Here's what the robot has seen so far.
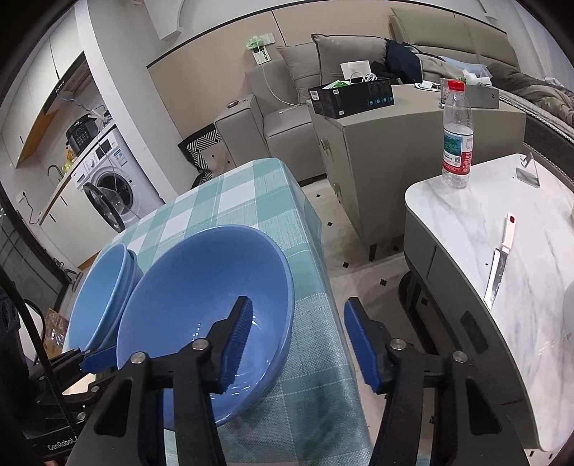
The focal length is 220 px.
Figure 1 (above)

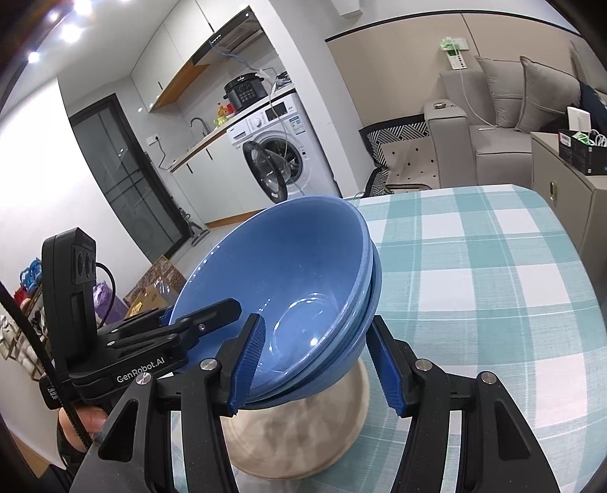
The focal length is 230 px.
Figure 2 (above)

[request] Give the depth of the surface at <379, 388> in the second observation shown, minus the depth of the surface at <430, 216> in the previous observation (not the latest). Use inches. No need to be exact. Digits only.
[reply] -5
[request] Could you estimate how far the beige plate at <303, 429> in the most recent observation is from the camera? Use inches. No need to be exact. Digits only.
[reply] 8
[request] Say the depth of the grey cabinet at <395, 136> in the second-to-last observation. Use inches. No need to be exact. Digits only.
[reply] 16
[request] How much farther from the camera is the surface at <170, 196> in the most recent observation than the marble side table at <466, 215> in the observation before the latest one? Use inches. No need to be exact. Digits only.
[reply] 72
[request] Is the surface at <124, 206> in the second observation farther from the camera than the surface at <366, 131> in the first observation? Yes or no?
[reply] yes
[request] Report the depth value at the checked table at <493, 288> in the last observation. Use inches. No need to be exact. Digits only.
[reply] 9
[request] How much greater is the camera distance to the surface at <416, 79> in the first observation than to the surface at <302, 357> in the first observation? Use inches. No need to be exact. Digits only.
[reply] 23
